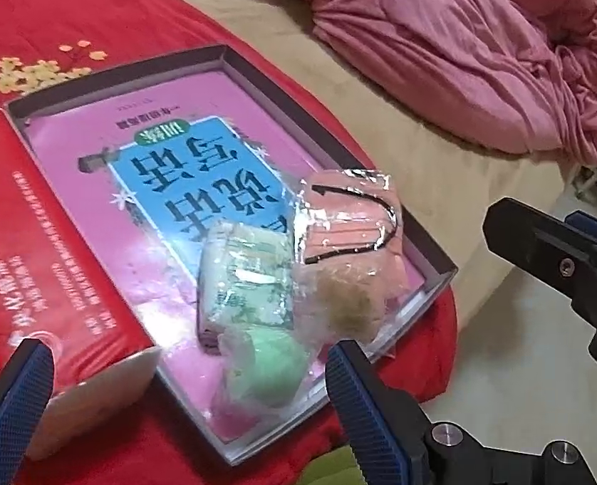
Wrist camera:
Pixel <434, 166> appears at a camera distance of 46.5 cm.
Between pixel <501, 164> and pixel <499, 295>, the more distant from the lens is pixel <499, 295>.
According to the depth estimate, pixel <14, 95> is 31.8 cm from the camera.
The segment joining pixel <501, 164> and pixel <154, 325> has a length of 48.1 cm.
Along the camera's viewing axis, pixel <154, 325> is 25.3 cm out.
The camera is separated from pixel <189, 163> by 33.3 cm.
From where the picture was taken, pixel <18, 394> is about 8.3 cm away.
